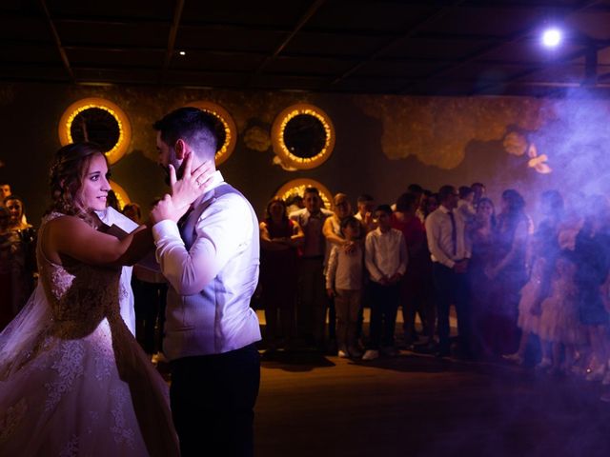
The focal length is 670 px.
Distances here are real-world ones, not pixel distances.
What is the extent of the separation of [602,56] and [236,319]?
8.49 metres

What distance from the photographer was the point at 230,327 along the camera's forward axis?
1.92 m

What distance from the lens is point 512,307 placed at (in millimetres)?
6102

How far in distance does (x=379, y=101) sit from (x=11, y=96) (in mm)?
5572

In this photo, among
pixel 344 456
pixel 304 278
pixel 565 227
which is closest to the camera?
pixel 344 456

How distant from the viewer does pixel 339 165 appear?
421 inches

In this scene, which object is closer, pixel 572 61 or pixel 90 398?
pixel 90 398

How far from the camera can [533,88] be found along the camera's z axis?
10648mm

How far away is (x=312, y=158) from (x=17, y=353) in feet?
27.3

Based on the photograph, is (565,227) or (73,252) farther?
(565,227)

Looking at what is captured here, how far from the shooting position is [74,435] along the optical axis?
2.25 metres

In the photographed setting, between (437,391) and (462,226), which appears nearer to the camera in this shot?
(437,391)

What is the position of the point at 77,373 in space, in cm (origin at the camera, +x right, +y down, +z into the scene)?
(-80, 51, 235)

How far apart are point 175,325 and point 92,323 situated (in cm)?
67

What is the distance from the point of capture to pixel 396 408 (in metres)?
4.52

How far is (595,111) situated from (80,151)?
11.1 metres

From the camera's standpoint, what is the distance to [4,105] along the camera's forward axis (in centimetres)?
977

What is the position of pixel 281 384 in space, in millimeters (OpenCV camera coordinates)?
(-183, 1221, 5254)

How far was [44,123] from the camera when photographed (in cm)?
984

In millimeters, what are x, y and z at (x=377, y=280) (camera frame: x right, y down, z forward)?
(697, 497, 6414)

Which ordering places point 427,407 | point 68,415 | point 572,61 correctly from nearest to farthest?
point 68,415 → point 427,407 → point 572,61

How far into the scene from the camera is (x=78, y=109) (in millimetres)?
9898

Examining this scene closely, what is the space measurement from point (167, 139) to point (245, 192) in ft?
27.5
